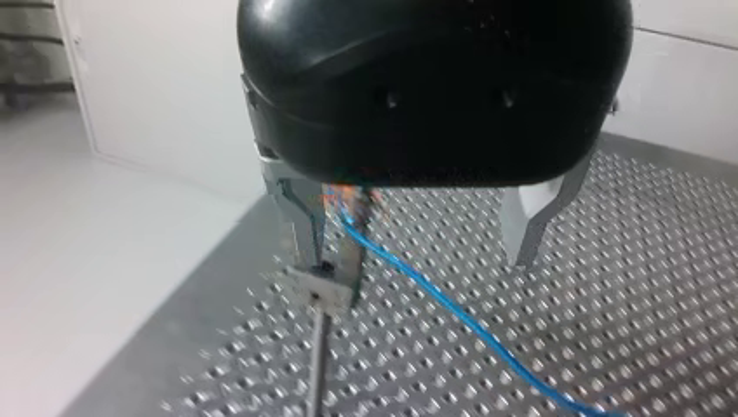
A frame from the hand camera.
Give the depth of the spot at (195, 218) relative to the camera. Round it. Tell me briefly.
It's roughly 1.5 m from the lens.

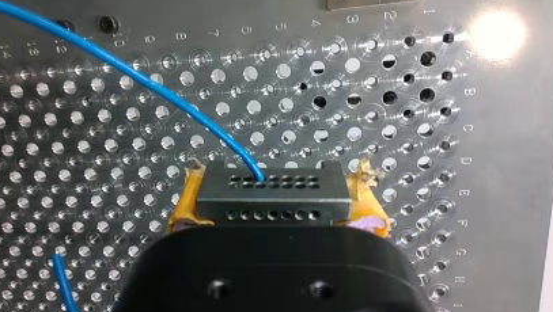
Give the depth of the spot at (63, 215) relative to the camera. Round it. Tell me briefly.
It's roughly 0.3 m from the lens.

